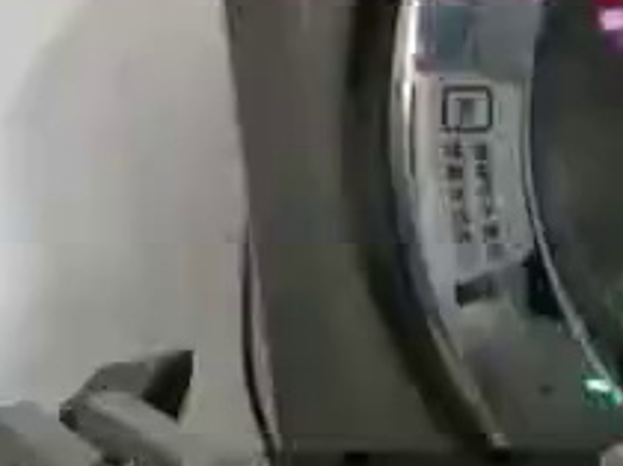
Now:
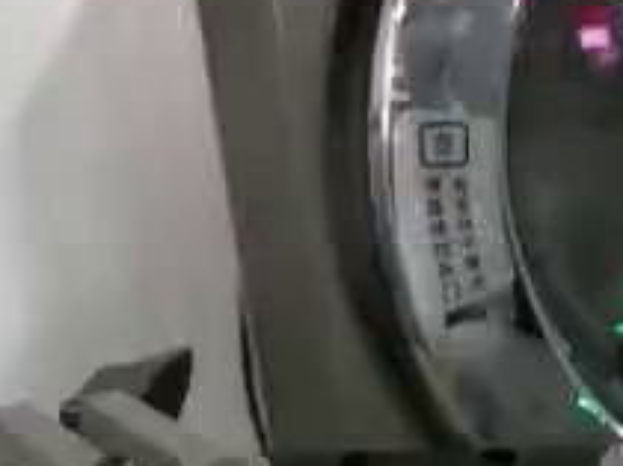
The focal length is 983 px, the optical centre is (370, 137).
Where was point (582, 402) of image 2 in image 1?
[596, 383]
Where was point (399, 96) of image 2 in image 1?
[421, 67]
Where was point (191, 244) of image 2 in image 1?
[195, 221]
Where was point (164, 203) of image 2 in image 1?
[170, 178]
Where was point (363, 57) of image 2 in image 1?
[386, 21]
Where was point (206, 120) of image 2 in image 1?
[215, 96]
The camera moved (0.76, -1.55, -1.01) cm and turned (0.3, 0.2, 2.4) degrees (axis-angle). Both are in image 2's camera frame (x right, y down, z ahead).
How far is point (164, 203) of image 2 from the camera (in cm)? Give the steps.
In image 1: (170, 178)
Lens distortion: small
Corrected for the turn = (170, 178) rotated by (-0.3, -0.2, -2.4) degrees = (168, 192)
Parallax in y = 192 - 203 = -11 px
Pixels from centre = 192 - 137 = 55 px
Depth = (focal length * move down - pixels from centre * move ahead) / parallax = (983 * (-1.55) - 55 * (-1.01)) / (-11) = (-1523.65 - (-55.55)) / (-11) = -1468.1 / (-11) = 133.5 cm
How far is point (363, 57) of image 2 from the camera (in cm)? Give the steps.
In image 1: (386, 21)
Lens distortion: small
Corrected for the turn = (386, 21) rotated by (-0.3, -0.2, -2.4) degrees = (378, 26)
Parallax in y = 26 - 57 = -31 px
Pixels from centre = 26 - 137 = -111 px
Depth = (focal length * move down - pixels from centre * move ahead) / parallax = (983 * (-1.55) - (-111) * (-1.01)) / (-31) = (-1523.65 - 112.11) / (-31) = -1635.76 / (-31) = 52.8 cm
